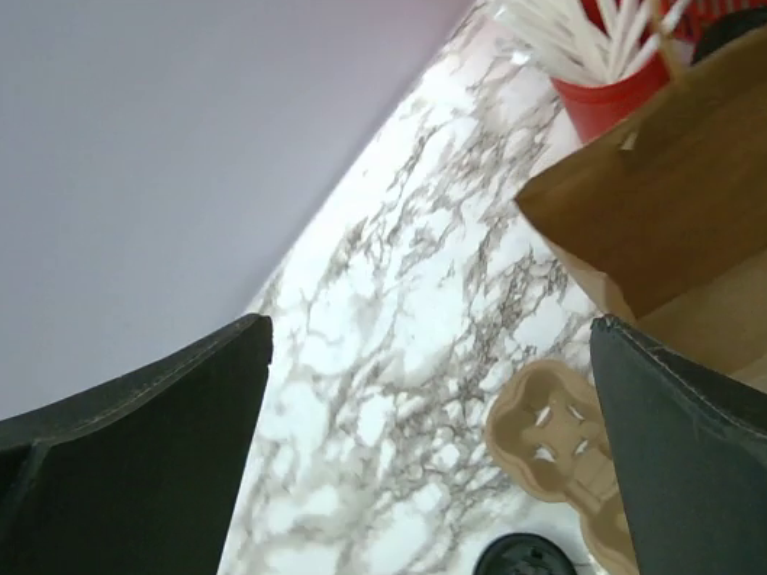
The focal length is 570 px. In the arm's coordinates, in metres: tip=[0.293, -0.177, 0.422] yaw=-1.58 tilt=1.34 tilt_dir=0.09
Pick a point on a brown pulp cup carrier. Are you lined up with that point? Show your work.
Brown pulp cup carrier: pixel (544, 431)
Where the gripper would land, going straight down: (649, 461)
Error right in the picture ≈ -0.089 m
Error up in the picture ≈ 0.030 m
Picture right, in the arm's axes = (cos(yaw), sin(yaw)) = (cos(-1.58), sin(-1.58)) = (-0.009, -1.000)
Picture up, in the arm's axes = (-sin(yaw), cos(yaw)) = (1.000, -0.009)
Move = error right × picture right + error up × picture up = -0.089 × (-0.009, -1.000) + 0.030 × (1.000, -0.009) = (0.031, 0.089) m
Target = tip + move = (0.293, -0.177) + (0.031, 0.089) = (0.324, -0.088) m
Length of the move = √(0.031² + 0.089²) = 0.094 m
Lined up (within 0.02 m)? 0.094 ≥ 0.02, so no
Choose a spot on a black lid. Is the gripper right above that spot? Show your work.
Black lid: pixel (522, 565)
Where the gripper would land, going straight down: (649, 461)
Error right in the picture ≈ -0.111 m
Error up in the picture ≈ -0.079 m
Picture right, in the arm's axes = (cos(yaw), sin(yaw)) = (cos(-1.58), sin(-1.58)) = (-0.009, -1.000)
Picture up, in the arm's axes = (-sin(yaw), cos(yaw)) = (1.000, -0.009)
Move = error right × picture right + error up × picture up = -0.111 × (-0.009, -1.000) + (-0.079) × (1.000, -0.009) = (-0.078, 0.112) m
Target = tip + move = (0.293, -0.177) + (-0.078, 0.112) = (0.215, -0.065) m
Length of the move = √((-0.078)² + 0.112²) = 0.136 m
Lined up (within 0.02 m)? 0.136 ≥ 0.02, so no
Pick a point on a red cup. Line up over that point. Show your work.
Red cup: pixel (596, 109)
Where the gripper would land, going straight down: (649, 461)
Error right in the picture ≈ 0.016 m, after correcting for the viewing angle (in raw pixels, the point is left of the landing spot)
Error up in the picture ≈ 0.270 m
Picture right, in the arm's axes = (cos(yaw), sin(yaw)) = (cos(-1.58), sin(-1.58)) = (-0.009, -1.000)
Picture up, in the arm's axes = (-sin(yaw), cos(yaw)) = (1.000, -0.009)
Move = error right × picture right + error up × picture up = 0.016 × (-0.009, -1.000) + 0.270 × (1.000, -0.009) = (0.270, -0.018) m
Target = tip + move = (0.293, -0.177) + (0.270, -0.018) = (0.563, -0.195) m
Length of the move = √(0.270² + (-0.018)²) = 0.271 m
Already lined up (within 0.02 m)? 0.271 ≥ 0.02, so no
